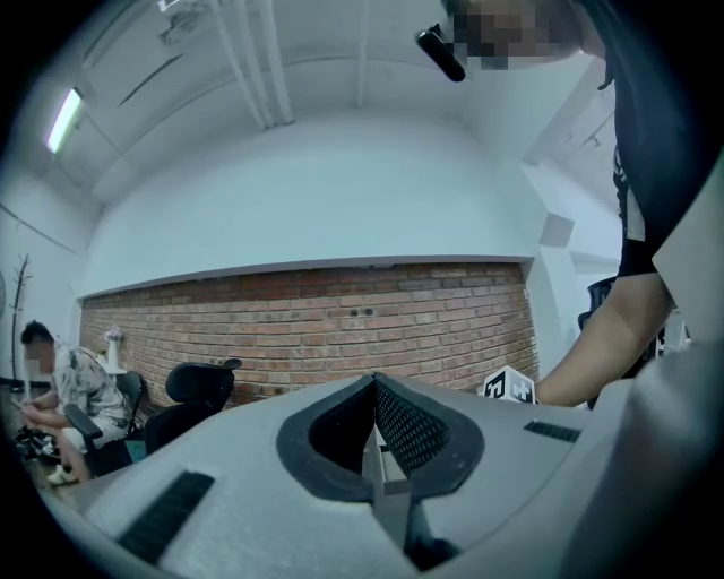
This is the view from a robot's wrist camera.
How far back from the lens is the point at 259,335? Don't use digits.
seventy-two centimetres
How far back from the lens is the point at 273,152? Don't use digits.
eighty-eight centimetres
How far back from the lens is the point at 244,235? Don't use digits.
seventy-one centimetres
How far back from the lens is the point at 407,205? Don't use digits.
eighty centimetres
